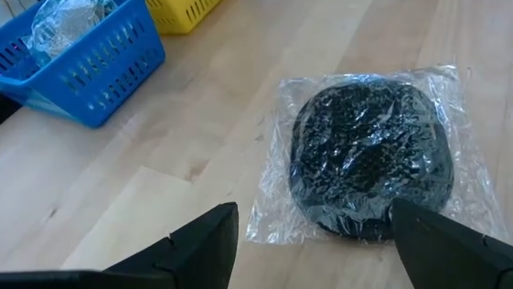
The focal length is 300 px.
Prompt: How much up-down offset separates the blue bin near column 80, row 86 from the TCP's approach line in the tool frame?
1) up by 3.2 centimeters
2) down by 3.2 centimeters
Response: 1

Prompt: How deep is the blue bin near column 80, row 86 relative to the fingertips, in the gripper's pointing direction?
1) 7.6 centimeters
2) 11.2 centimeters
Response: 2

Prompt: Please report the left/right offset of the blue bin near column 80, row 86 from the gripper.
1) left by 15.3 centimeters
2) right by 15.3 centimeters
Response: 1

